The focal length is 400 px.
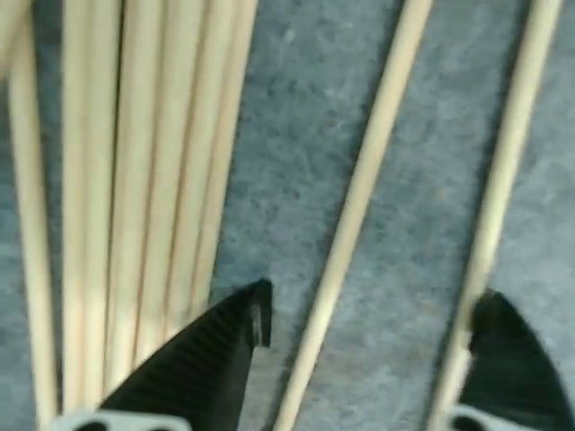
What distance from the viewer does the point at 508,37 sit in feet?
0.33

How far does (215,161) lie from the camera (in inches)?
4.24

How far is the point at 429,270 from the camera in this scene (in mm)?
123

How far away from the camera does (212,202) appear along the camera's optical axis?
4.41 inches

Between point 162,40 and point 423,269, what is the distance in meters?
0.10

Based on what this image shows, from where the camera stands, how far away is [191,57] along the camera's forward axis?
0.10 metres

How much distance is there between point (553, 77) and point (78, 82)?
0.12 meters

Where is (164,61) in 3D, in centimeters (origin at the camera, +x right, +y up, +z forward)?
(-3.2, 3.7, 9.8)

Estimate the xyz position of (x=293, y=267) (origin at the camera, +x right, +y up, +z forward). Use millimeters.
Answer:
(-1, -15, 122)

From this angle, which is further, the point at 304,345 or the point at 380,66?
the point at 304,345

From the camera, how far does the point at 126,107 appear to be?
3.99 inches

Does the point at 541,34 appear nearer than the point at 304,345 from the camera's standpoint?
Yes

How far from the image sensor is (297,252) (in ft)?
0.39

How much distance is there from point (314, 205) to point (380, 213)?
0.76 inches

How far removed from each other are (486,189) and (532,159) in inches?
0.55

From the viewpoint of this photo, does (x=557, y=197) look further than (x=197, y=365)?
Yes

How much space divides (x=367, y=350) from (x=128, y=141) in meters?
0.10

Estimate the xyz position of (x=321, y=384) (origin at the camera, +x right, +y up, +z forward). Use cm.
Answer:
(0.8, -5.8, 13.9)

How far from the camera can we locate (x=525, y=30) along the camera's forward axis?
99 mm

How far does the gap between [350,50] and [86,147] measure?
0.07m

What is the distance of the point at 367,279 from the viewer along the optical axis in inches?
4.87
